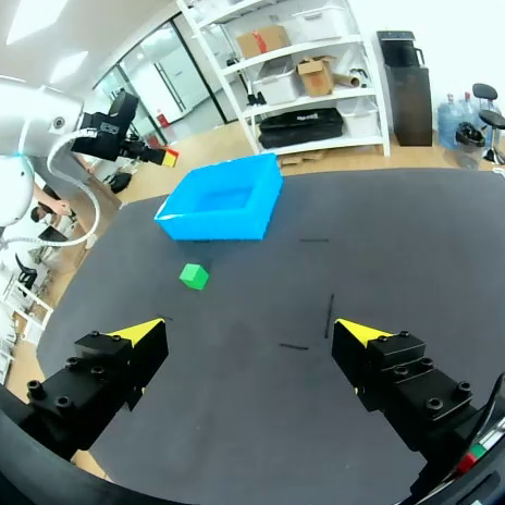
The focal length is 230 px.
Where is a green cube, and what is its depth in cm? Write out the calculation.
Pixel: (194, 275)
Endpoints: (183, 267), (205, 284)
Apparent span = √((205 − 183)² + (284 − 267)²) = 28 px
Real span ≈ 4.6 cm
Depth = focal length × real span / apparent span = 230 × 4.6 / 28 = 37.8 cm
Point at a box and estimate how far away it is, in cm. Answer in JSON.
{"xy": [222, 202], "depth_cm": 50.4}
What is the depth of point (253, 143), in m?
1.888
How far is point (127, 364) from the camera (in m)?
0.068
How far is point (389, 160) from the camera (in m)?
1.484
